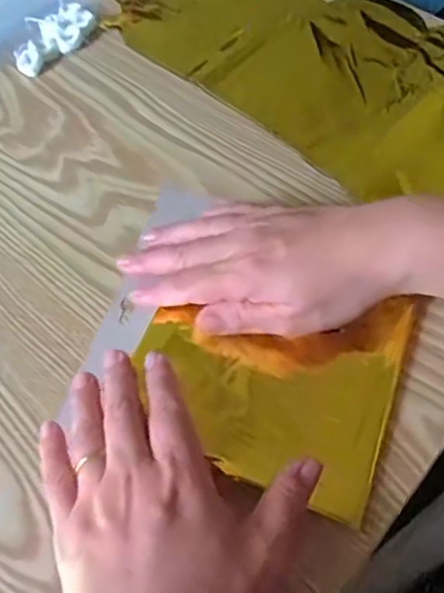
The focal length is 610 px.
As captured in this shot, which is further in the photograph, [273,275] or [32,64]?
[32,64]

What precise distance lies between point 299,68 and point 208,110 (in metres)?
0.088

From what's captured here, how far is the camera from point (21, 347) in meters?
0.362

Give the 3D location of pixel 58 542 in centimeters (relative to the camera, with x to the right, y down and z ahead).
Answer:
(-7.3, 11.0, 27.4)

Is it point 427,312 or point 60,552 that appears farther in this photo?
point 427,312

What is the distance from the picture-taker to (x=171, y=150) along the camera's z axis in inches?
17.45

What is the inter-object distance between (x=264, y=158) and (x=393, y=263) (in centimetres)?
15.9

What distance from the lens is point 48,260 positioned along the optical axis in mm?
391

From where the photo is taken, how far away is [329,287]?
12.45 inches

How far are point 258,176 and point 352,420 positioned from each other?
184mm

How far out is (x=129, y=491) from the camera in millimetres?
262

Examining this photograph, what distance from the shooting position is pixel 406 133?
18.25 inches

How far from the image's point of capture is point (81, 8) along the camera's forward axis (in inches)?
20.16

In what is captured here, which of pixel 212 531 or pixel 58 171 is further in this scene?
pixel 58 171

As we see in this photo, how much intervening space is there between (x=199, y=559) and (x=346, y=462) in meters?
0.111

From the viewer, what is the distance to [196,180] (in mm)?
428

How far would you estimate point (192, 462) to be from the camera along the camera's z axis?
0.898 feet

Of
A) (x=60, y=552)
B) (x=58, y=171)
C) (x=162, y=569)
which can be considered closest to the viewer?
(x=162, y=569)

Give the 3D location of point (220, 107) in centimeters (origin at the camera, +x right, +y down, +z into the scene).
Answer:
(-0.1, -14.5, 46.3)

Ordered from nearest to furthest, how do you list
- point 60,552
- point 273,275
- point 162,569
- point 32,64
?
point 162,569, point 60,552, point 273,275, point 32,64

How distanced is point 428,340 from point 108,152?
256 millimetres

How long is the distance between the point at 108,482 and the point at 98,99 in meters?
0.314

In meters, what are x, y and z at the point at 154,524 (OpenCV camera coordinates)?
(-0.028, 0.092, 0.249)
